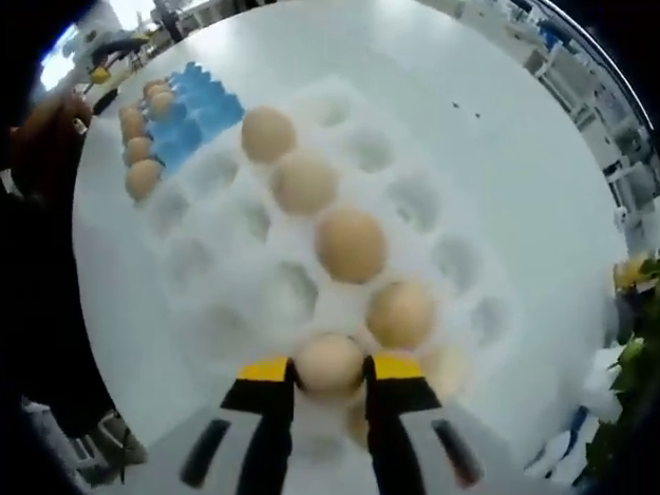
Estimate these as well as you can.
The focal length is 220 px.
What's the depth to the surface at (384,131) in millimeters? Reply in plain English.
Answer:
The depth at the surface at (384,131) is 166 millimetres.
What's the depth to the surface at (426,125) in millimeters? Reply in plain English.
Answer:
The depth at the surface at (426,125) is 192 millimetres.
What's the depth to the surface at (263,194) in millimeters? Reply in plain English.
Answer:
The depth at the surface at (263,194) is 141 millimetres.
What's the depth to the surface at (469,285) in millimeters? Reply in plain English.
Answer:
The depth at the surface at (469,285) is 139 millimetres.
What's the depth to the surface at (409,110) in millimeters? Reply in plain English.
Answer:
The depth at the surface at (409,110) is 197 millimetres.
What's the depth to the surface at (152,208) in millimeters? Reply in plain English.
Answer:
The depth at the surface at (152,208) is 142 millimetres.
